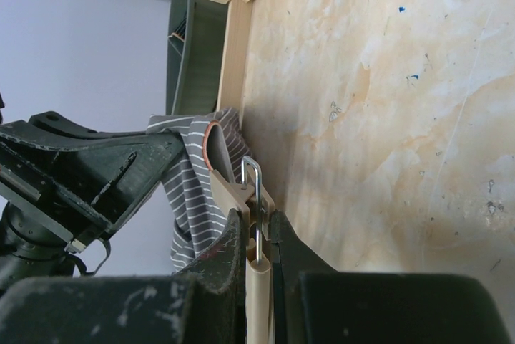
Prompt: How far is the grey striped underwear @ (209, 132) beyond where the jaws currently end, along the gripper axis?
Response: 5.6 cm

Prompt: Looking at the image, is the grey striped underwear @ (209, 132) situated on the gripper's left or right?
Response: left

